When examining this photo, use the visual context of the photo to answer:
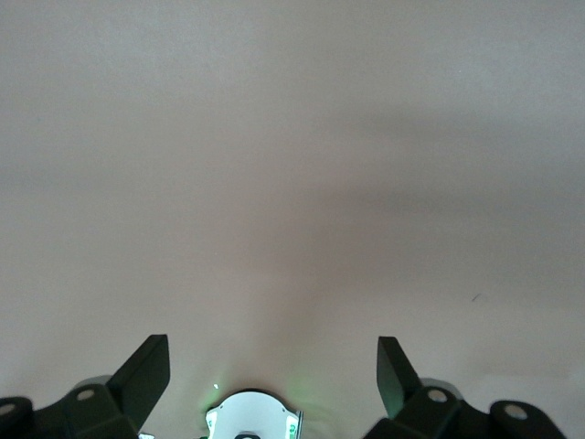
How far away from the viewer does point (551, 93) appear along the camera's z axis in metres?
0.476

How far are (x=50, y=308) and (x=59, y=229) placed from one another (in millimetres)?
170

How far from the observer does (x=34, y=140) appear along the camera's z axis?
52.8 cm

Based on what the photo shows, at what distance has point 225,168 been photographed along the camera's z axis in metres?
0.532

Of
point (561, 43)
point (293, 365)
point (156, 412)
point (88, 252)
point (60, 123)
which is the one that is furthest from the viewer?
point (156, 412)

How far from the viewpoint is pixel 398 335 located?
2.150ft

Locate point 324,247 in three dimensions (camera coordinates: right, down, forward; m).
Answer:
(0.047, 0.037, 0.575)

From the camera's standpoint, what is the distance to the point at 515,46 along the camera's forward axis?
45.6cm

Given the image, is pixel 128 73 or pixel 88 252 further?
pixel 88 252

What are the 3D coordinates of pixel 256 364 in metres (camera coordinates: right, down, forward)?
(-0.074, 0.269, 0.679)

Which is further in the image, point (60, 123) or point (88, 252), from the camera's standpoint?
point (88, 252)

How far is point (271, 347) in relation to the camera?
2.169ft

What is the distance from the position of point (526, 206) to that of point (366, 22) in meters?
0.360

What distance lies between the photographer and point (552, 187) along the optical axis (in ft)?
1.725

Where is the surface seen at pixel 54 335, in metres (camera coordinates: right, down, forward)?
(-0.456, 0.210, 0.667)

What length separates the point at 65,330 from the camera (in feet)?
2.169

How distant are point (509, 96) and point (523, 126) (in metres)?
0.049

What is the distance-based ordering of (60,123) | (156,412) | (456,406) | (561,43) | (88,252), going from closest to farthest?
(456,406), (561,43), (60,123), (88,252), (156,412)

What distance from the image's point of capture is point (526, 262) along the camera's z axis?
1.872 feet

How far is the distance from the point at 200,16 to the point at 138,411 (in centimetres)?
48.0

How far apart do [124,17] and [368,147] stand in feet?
1.210

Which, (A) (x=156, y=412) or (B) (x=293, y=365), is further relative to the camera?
(A) (x=156, y=412)

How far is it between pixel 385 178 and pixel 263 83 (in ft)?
0.724
